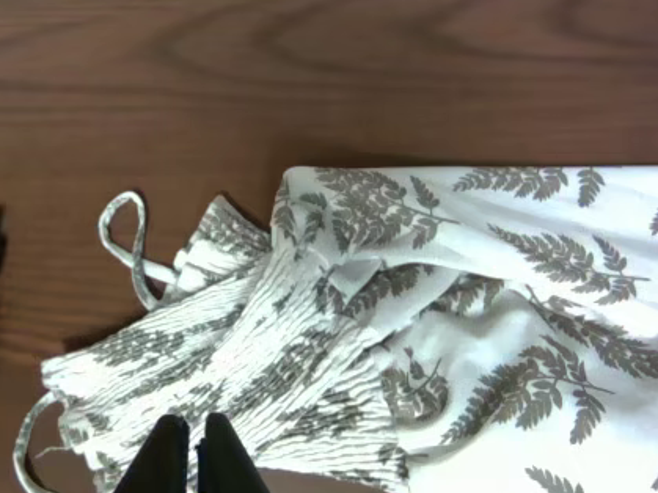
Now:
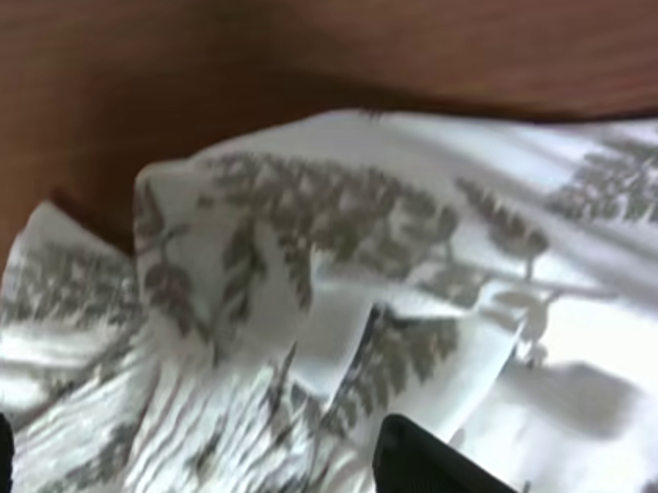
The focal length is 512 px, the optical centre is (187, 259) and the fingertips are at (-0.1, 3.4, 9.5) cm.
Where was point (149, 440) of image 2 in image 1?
[258, 291]
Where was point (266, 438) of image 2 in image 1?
[313, 307]
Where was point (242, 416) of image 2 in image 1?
[303, 291]
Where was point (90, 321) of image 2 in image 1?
[236, 250]
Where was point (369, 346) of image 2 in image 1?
[373, 284]
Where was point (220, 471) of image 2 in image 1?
[288, 316]
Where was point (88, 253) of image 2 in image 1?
[241, 220]
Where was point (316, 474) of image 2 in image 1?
[335, 332]
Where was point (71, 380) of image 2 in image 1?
[220, 278]
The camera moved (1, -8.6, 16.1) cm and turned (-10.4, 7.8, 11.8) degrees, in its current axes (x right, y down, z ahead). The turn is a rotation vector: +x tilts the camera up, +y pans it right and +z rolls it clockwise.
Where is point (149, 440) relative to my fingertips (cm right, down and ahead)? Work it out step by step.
In image 1: (258, 291)
Lens distortion: small
With the camera's turn undone = (258, 291) rotated by (10.4, -7.8, -11.8) degrees = (184, 190)
Shift in y = 190 − 440 = -250 px
Pixels from centre = 190 − 259 = -69 px
Depth = (focal length × move down − pixels from centre × move ahead) / shift = (512 × (-8.6) − (-69) × 16.1) / (-250) = (-4403.2 − (-1110.9)) / (-250) = -3292.3 / (-250) = 13.2 cm
Right of the camera = (x − centre x) × depth / focal length = (149 − 187) × 13.2 / 512 = -1.0 cm
Down from the camera = (y − centre y) × depth / focal length = (440 − 259) × 13.2 / 512 = 4.7 cm
Offset = (right, down, depth) − fingertips = (-1.0, 4.7, 13.2) − (-0.1, 3.4, 9.5) = (-0.9, 1.3, 3.7) cm
Between the fingers? no
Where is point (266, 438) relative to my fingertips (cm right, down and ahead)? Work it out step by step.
In image 1: (313, 307)
Lens distortion: small
With the camera's turn undone = (313, 307) rotated by (10.4, -7.8, -11.8) degrees = (239, 195)
Shift in y = 195 − 438 = -243 px
Pixels from centre = 195 − 259 = -64 px
Depth = (focal length × move down − pixels from centre × move ahead) / shift = (512 × (-8.6) − (-64) × 16.1) / (-243) = (-4403.2 − (-1030.4)) / (-243) = -3372.8 / (-243) = 13.9 cm
Right of the camera = (x − centre x) × depth / focal length = (266 − 187) × 13.9 / 512 = 2.1 cm
Down from the camera = (y − centre y) × depth / focal length = (438 − 259) × 13.9 / 512 = 4.9 cm
Offset = (right, down, depth) − fingertips = (2.1, 4.9, 13.9) − (-0.1, 3.4, 9.5) = (2.2, 1.5, 4.4) cm
Between the fingers? no
